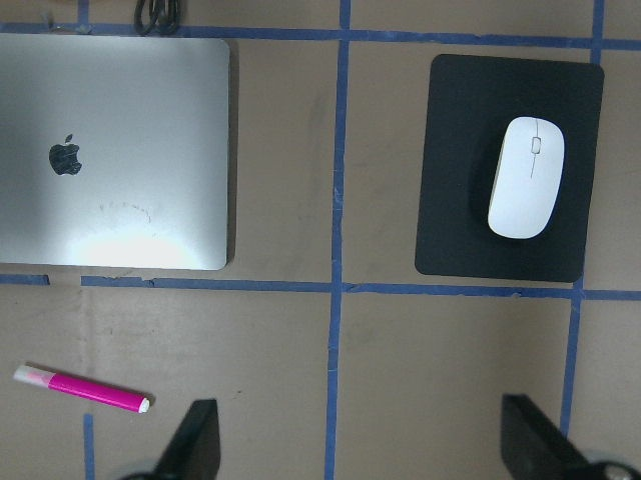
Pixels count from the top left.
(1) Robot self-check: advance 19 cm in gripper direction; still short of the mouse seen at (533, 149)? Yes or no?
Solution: Yes.
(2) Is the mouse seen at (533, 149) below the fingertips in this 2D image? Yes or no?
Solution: No.
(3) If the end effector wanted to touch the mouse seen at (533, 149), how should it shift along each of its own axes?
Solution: Right by 17.9 cm, up by 11.6 cm and forward by 27.2 cm.
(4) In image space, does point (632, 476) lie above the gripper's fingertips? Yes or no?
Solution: No.
